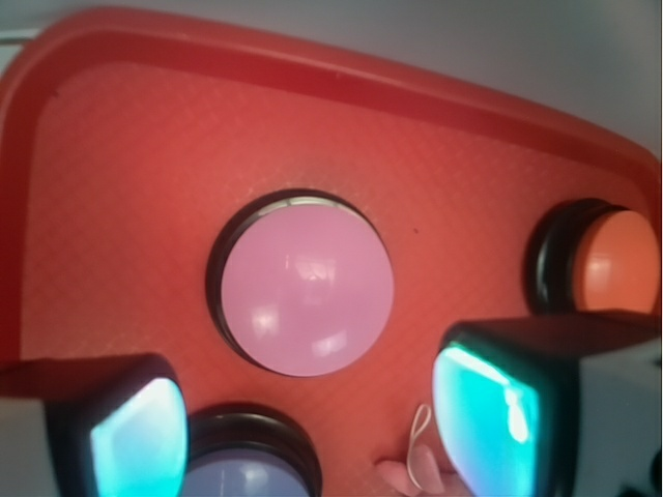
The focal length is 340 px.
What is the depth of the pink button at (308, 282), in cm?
14.1
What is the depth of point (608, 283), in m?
0.17
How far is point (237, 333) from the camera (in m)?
0.13
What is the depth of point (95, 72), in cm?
14.3
